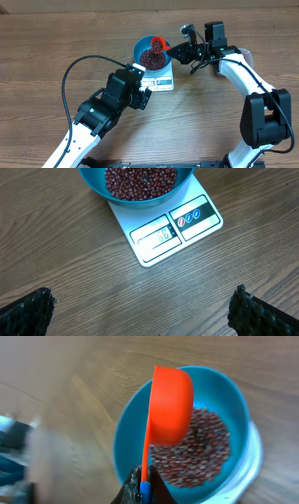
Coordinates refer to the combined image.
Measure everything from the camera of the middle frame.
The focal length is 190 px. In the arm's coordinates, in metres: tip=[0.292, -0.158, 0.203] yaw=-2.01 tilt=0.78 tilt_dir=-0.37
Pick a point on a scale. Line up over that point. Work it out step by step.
Scale: at (190, 227)
Where the gripper would land: (152, 295)
Offset right in the picture ≈ 0.062 m
Offset up in the picture ≈ 0.106 m
Picture right, in the arm's axes = (cos(yaw), sin(yaw)) = (cos(-2.01), sin(-2.01)) = (-0.425, -0.905)
Picture up, in the arm's axes = (-sin(yaw), cos(yaw)) = (0.905, -0.425)
Move = offset right · picture right + offset up · picture up = 0.062 · (-0.425, -0.905) + 0.106 · (0.905, -0.425) = (0.070, -0.101) m
Target = tip + move = (0.292, -0.158) + (0.070, -0.101) = (0.362, -0.259) m
Length of the move = √(0.070² + (-0.101)²) = 0.123 m
Lined up before moving (within 0.02 m)? 0.123 ≥ 0.02, so no
